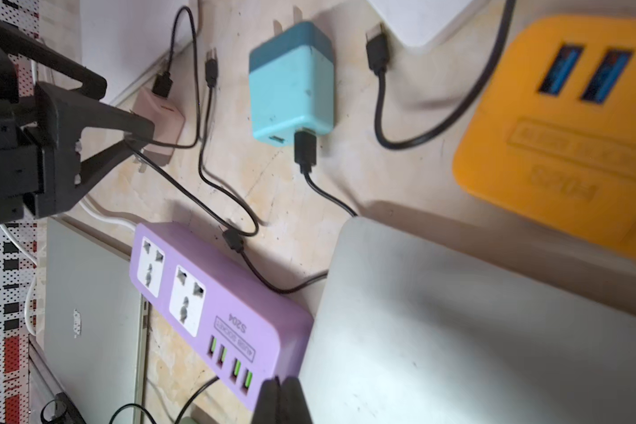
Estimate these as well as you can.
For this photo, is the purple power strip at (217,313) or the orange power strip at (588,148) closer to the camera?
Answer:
That's the orange power strip.
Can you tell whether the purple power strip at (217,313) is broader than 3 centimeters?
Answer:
Yes
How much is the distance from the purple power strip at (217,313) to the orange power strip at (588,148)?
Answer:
Around 17 centimeters, point to point.
